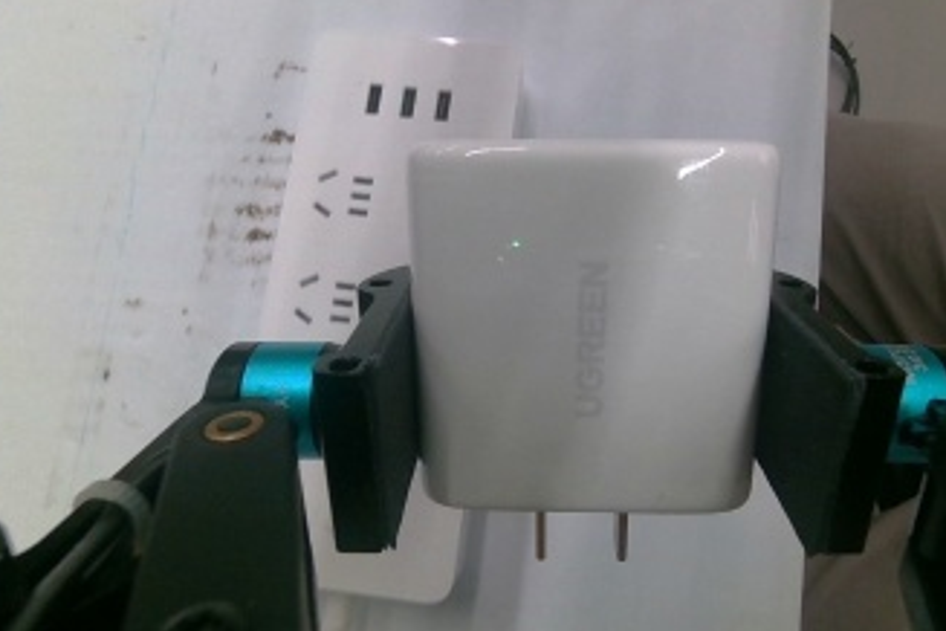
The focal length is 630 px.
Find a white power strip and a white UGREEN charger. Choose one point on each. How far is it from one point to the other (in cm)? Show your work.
White power strip: pixel (403, 94), depth ≈ 24.6 cm
White UGREEN charger: pixel (594, 241), depth ≈ 8.9 cm
Offset in the image plane ≈ 9.3 cm
Depth offset = 24.6 - 8.9 = 15.7 cm
Total distance = sqrt(offset in the image plane^2 + depth offset^2) = sqrt(9.3^2 + 15.7^2) = 18.2 cm
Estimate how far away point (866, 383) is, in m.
0.073
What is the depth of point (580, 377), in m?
0.094
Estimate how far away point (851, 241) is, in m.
0.393
